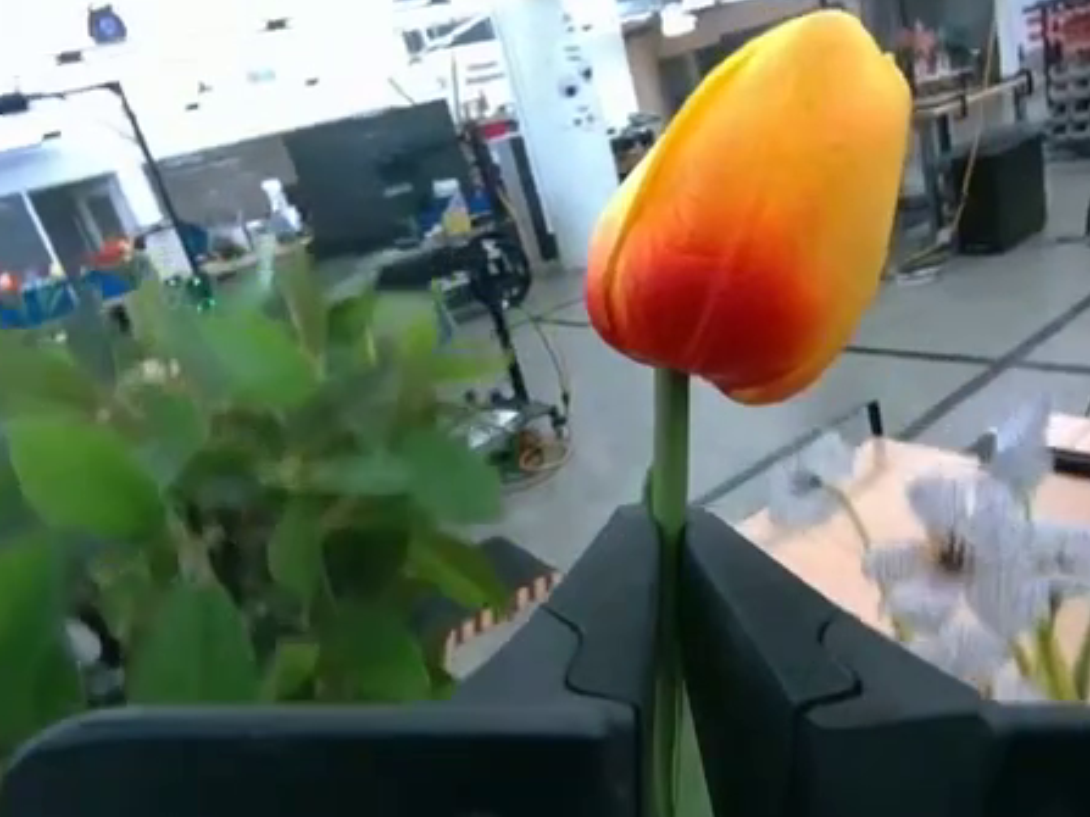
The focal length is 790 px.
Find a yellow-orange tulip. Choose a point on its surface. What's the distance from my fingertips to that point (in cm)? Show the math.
Where the fingertips would meet: at (668, 543), depth: about 11.0 cm
Yellow-orange tulip: at (742, 237), depth: about 8.0 cm
Forward = object depth - fingertip depth = 8.0 - 11.0 = -3.0 cm
Right of the fingertips: about 0.5 cm
Down from the fingertips: about -3.6 cm
Distance = sqrt(forward^2 + right^2 + down^2) = sqrt((-3.0)^2 + 0.5^2 + (-3.6)^2) = 4.7 cm
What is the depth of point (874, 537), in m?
0.506
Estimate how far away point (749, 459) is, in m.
2.903
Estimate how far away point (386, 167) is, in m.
3.032
